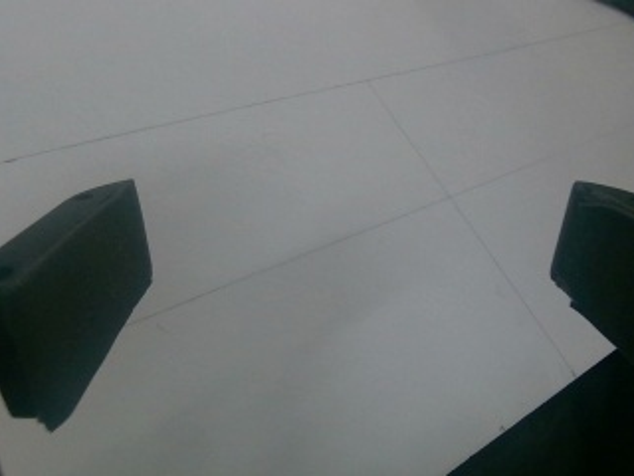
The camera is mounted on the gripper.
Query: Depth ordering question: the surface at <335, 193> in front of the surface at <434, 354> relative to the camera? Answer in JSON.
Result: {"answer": false}
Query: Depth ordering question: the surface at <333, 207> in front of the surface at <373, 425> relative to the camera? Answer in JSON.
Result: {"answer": false}
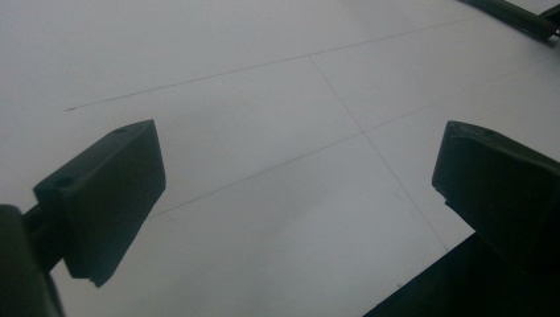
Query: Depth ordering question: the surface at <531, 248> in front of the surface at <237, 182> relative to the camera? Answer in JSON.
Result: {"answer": true}
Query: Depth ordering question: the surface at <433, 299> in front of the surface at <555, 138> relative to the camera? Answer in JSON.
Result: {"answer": true}
